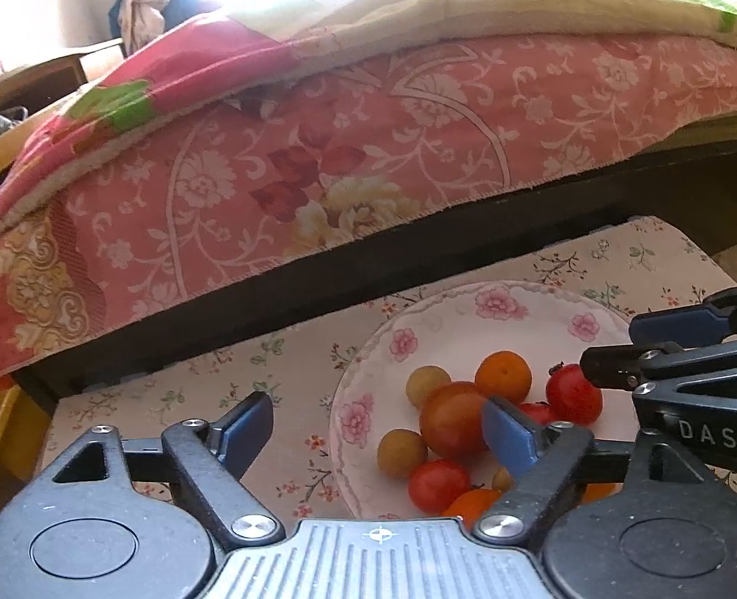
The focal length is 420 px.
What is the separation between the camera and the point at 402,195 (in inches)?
11.18

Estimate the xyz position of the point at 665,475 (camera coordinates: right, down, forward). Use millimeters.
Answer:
(70, 41, 74)

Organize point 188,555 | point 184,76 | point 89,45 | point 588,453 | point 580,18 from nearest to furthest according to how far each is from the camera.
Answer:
point 188,555 → point 588,453 → point 184,76 → point 580,18 → point 89,45

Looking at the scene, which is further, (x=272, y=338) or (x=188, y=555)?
(x=272, y=338)

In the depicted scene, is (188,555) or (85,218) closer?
(188,555)

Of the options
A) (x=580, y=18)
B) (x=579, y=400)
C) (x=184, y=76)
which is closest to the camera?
(x=579, y=400)

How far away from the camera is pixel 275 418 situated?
264 millimetres

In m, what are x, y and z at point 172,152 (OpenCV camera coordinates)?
(-0.136, -0.102, 0.255)

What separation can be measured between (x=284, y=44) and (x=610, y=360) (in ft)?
0.787

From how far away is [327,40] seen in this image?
8.74 inches

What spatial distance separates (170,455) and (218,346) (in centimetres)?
24.9

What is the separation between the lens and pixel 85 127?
216 mm

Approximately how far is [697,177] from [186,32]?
47.9 cm

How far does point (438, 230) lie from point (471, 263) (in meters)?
0.043

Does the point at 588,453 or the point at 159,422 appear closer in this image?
the point at 588,453

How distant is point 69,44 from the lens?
161.9cm

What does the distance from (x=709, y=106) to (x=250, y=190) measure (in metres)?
0.430

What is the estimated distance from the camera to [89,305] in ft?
0.922

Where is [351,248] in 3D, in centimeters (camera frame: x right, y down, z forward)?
(-1.2, -3.6, 29.9)

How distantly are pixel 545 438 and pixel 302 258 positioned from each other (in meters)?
0.227

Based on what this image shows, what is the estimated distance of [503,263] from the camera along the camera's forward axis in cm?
31.4

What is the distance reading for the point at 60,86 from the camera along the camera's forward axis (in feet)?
2.878

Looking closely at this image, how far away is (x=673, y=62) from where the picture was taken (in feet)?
0.853
